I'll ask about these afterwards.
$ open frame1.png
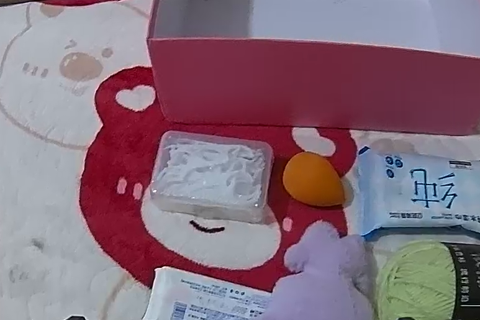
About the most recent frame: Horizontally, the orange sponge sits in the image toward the right.
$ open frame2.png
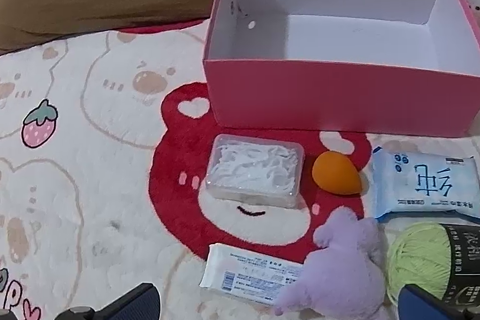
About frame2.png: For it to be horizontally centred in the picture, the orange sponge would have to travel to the left.
